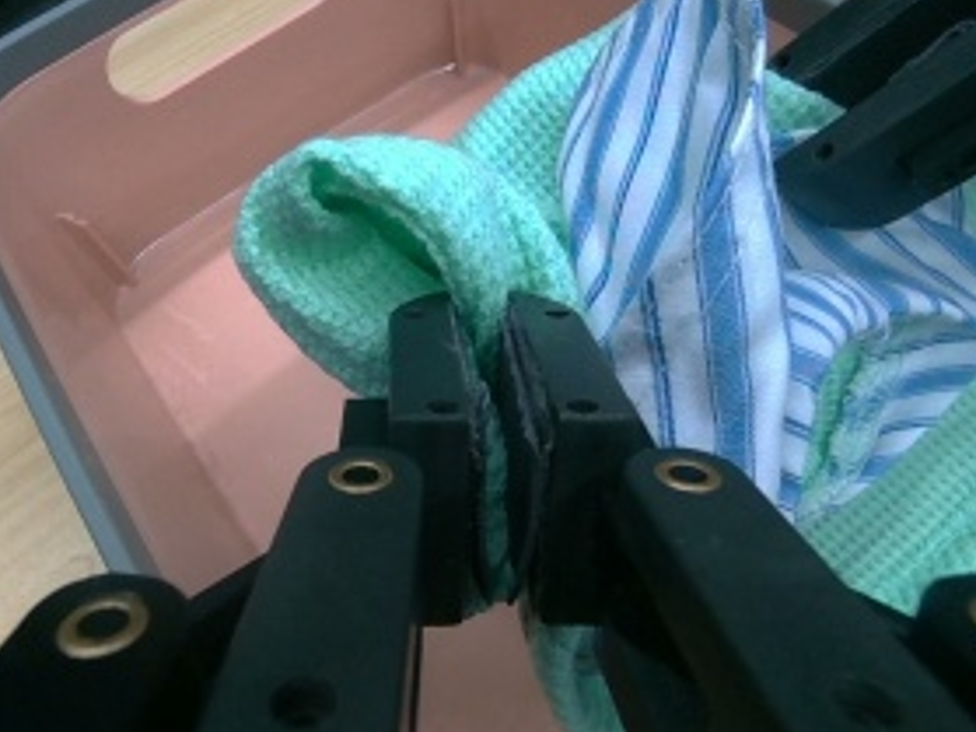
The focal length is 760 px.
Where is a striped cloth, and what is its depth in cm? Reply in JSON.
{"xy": [750, 306], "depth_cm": 10.2}
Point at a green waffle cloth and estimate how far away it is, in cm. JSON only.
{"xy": [383, 222], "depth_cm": 10.9}
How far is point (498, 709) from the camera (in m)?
0.192
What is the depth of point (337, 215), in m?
0.108
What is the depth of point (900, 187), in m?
0.112
